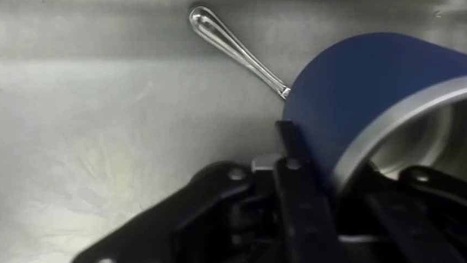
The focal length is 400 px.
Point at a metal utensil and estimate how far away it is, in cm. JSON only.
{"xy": [209, 27], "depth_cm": 31.6}
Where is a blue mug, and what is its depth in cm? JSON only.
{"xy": [385, 89], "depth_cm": 12.4}
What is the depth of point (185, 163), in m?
0.350
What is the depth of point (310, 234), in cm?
8.8
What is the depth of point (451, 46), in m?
0.365
